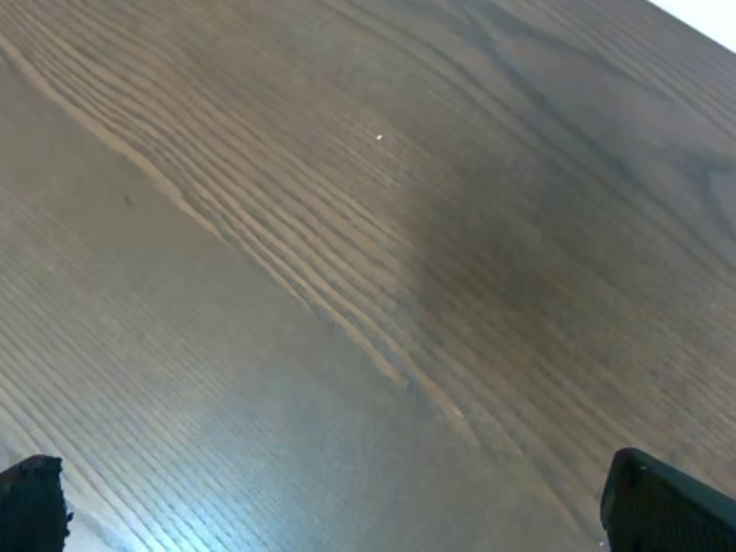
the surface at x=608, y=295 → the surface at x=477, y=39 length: 21 cm
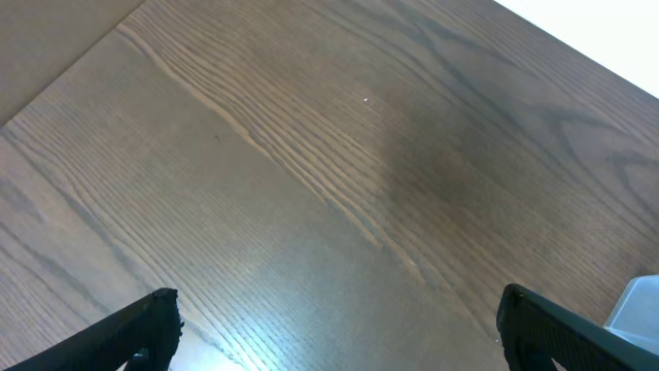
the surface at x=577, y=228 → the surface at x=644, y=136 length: 15 cm
